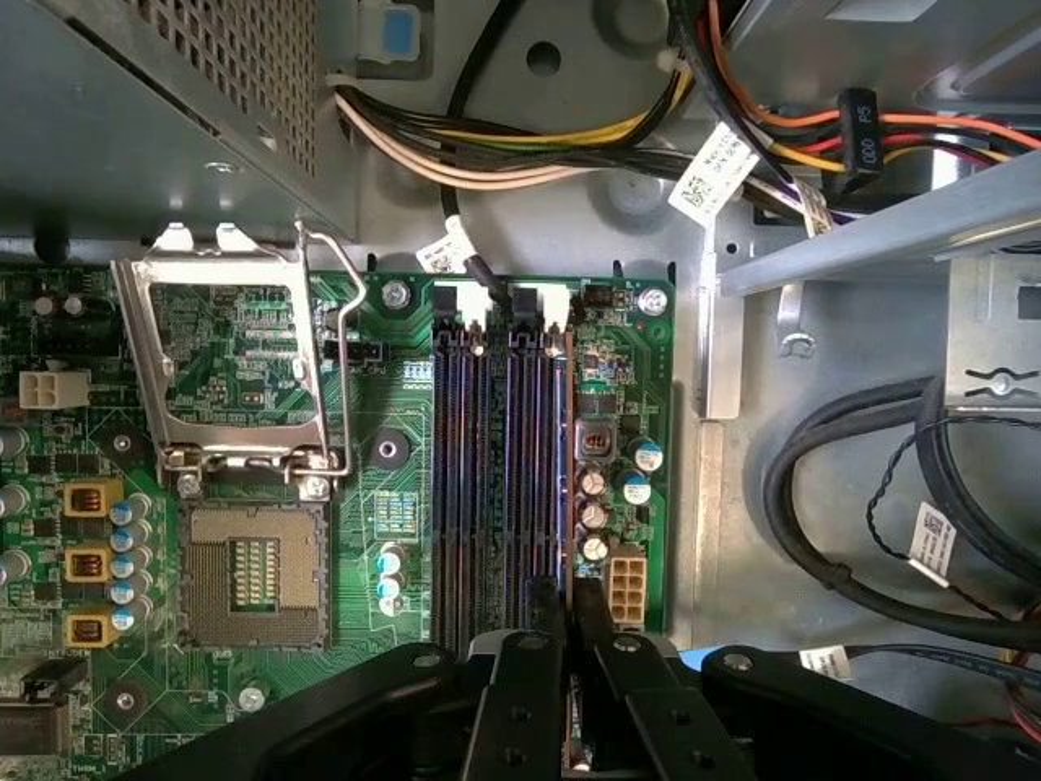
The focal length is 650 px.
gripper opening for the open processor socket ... 4.1cm
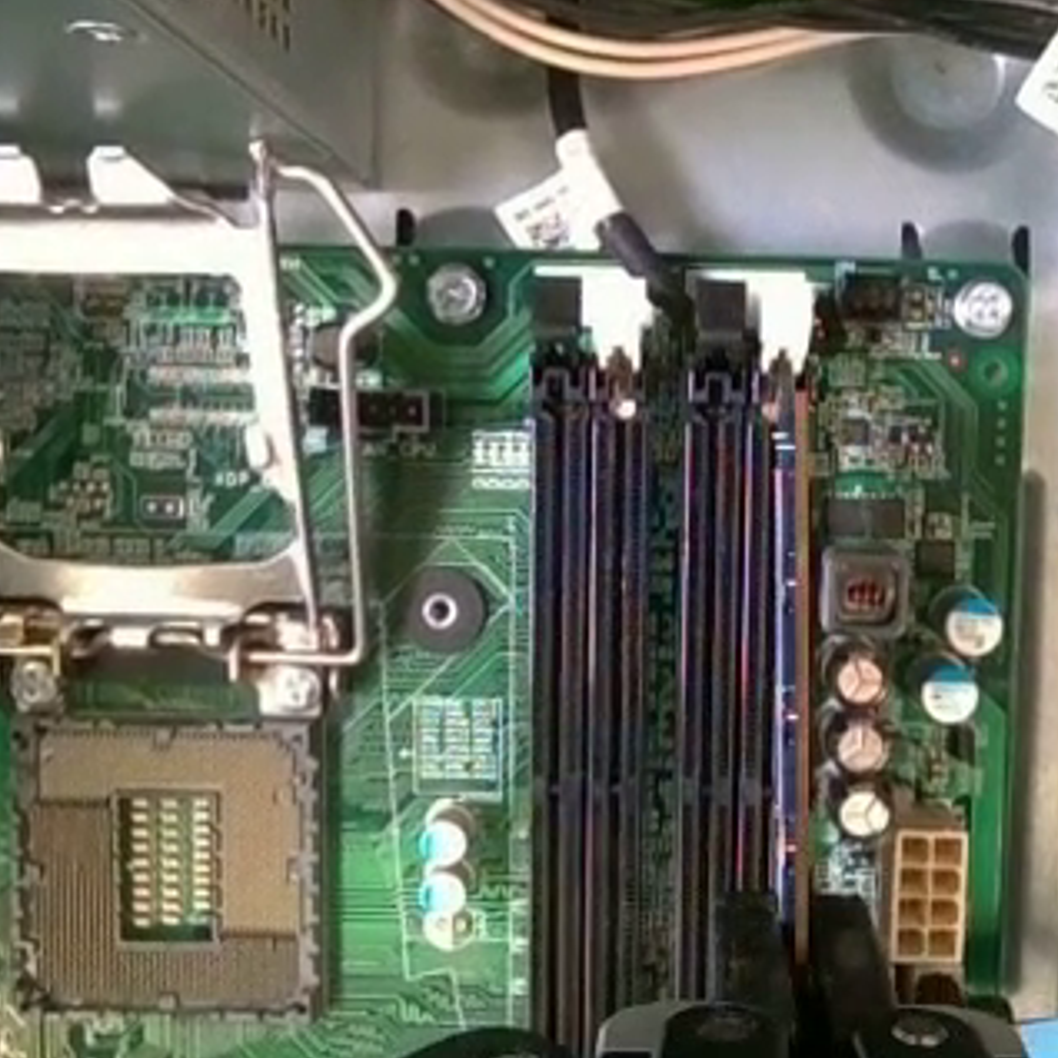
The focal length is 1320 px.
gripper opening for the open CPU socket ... 4.0cm
